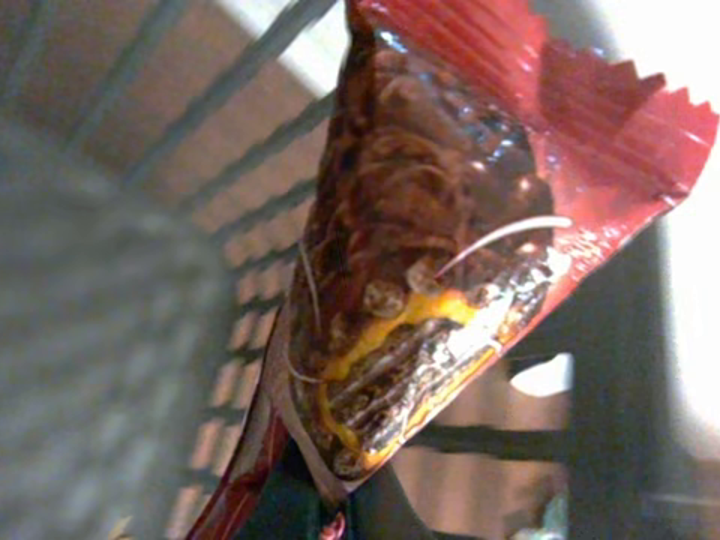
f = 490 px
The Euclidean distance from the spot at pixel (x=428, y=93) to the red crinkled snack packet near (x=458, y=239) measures 1 inch.
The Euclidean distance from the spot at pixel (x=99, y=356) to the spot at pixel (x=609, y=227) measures 10 inches.
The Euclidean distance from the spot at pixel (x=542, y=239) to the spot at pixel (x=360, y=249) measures 1 inch.
